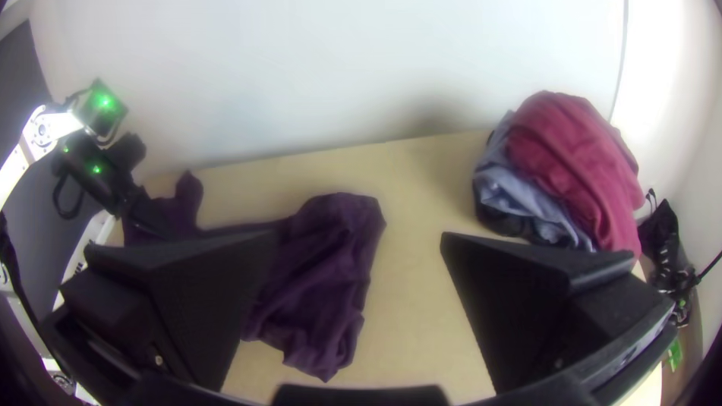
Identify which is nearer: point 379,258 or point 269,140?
point 379,258

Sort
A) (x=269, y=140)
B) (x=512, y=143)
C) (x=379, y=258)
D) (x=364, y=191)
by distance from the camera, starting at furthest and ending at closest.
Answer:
(x=269, y=140)
(x=364, y=191)
(x=379, y=258)
(x=512, y=143)

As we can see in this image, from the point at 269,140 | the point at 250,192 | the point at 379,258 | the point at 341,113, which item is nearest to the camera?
the point at 379,258

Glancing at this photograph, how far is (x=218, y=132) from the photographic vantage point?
25.60 inches

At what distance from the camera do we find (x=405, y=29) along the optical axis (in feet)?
1.377

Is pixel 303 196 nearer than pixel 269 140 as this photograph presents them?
Yes

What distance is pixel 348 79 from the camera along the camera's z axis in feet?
1.695

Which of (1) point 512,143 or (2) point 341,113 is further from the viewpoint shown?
(2) point 341,113

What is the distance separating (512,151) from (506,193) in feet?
0.168

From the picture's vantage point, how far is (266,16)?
0.407 metres

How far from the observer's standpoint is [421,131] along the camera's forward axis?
607mm

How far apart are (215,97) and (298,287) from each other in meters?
0.562

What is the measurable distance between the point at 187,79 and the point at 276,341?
653 mm

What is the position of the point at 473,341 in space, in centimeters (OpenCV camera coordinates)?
(11.8, 15.2, 23.2)

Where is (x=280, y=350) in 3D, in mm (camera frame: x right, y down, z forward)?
(-96, 184, 271)

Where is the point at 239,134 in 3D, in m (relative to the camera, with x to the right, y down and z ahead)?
(-0.340, -0.183, 0.653)

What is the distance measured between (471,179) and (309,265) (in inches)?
10.54

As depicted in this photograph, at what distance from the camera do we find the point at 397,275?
0.310 metres

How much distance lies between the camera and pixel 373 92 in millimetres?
538

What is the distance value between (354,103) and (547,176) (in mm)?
444

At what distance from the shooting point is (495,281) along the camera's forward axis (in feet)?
0.225

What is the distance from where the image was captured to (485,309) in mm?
75

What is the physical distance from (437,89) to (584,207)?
41.2cm
